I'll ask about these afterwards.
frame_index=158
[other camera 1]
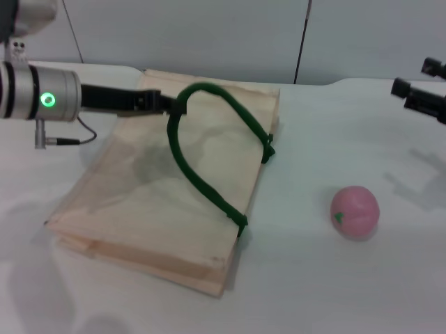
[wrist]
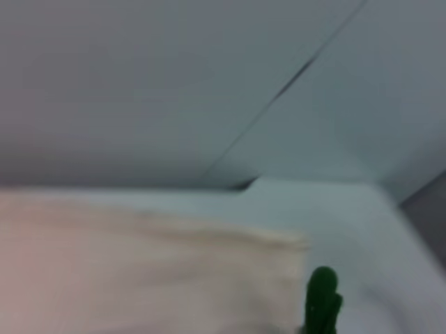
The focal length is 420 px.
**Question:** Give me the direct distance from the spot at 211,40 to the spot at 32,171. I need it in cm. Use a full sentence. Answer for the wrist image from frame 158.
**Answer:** The distance from the spot at 211,40 to the spot at 32,171 is 17.7 cm.

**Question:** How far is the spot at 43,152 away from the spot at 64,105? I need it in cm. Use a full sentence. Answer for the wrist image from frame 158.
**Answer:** The distance separating the spot at 43,152 and the spot at 64,105 is roughly 5.0 cm.

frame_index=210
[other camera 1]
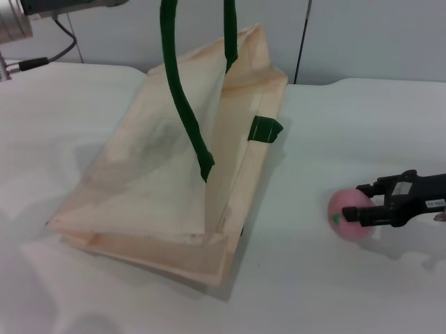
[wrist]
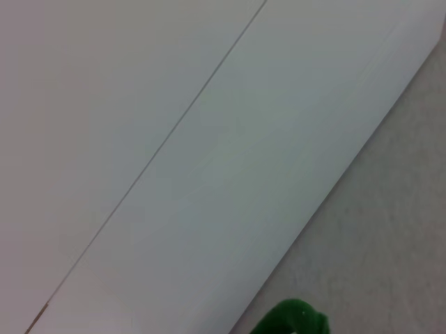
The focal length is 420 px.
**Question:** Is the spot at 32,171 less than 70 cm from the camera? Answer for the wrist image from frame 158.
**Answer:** Yes.

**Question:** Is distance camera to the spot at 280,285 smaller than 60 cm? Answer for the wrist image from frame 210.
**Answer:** No.

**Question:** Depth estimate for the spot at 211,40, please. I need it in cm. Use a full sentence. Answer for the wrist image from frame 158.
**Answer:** The distance from the camera to the spot at 211,40 comes out to 31.6 cm.

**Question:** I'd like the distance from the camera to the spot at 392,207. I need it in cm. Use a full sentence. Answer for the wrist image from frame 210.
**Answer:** From the look of it, the spot at 392,207 is 119.4 cm from the camera.

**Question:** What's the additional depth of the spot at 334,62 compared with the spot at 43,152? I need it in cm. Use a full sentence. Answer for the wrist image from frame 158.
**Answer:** Relative to the spot at 43,152, the spot at 334,62 is further back by 6.4 cm.

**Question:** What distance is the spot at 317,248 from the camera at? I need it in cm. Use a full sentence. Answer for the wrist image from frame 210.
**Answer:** Relative to the camera, the spot at 317,248 sits at a depth of 125.6 cm.

